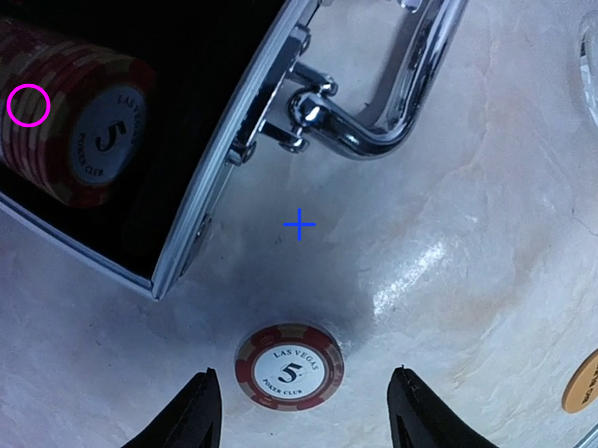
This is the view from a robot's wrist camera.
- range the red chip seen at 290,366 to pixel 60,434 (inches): 5.7
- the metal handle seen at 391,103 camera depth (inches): 3.5
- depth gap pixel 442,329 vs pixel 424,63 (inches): 1.2
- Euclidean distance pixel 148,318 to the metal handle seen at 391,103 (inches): 4.3
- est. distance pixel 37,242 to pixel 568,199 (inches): 8.5
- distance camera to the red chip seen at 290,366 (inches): 4.4
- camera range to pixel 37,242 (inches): 3.9
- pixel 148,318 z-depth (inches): 4.3
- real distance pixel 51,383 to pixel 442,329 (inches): 7.0
